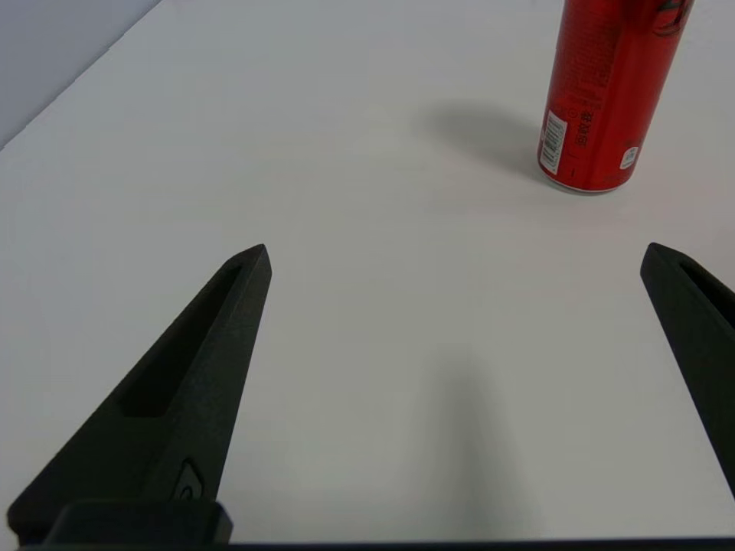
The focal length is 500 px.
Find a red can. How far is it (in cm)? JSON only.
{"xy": [605, 92], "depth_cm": 24.0}
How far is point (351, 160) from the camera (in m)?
0.312
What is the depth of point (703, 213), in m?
0.273
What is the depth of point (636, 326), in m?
0.218
